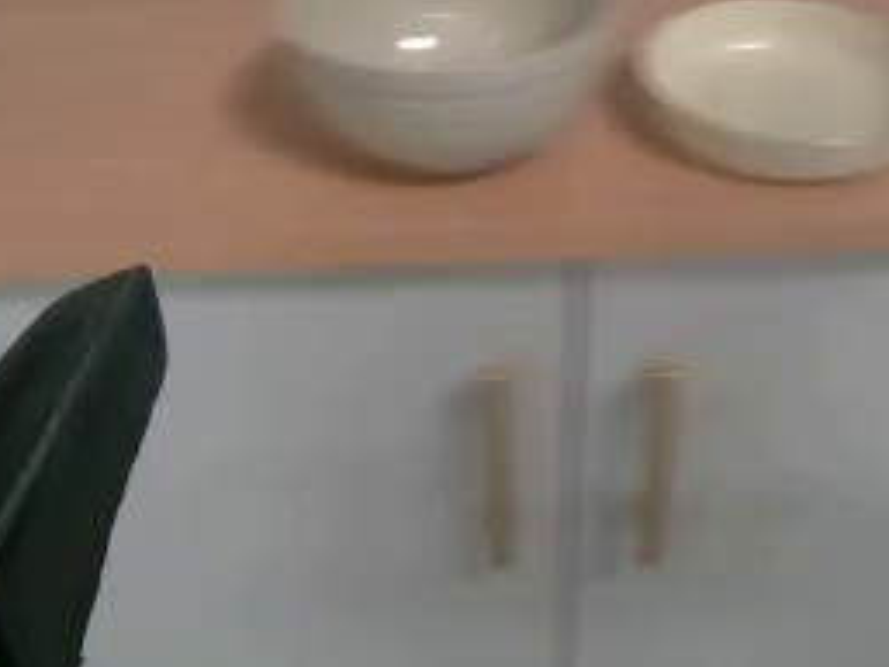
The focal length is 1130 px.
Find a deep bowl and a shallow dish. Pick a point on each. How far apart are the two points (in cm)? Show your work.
Deep bowl: pixel (447, 43), depth ≈ 53.2 cm
Shallow dish: pixel (786, 81), depth ≈ 54.7 cm
Gap across the image ≈ 16.5 cm
Depth gap = 54.7 − 53.2 = 1.5 cm
Total distance = √(gap across the image² + depth gap²) = √(16.5² + 1.5²) = 16.6 cm
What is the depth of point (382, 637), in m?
0.69
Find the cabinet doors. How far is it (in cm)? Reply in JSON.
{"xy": [558, 495], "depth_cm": 59.7}
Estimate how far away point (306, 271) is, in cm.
48.3
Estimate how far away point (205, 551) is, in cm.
61.8
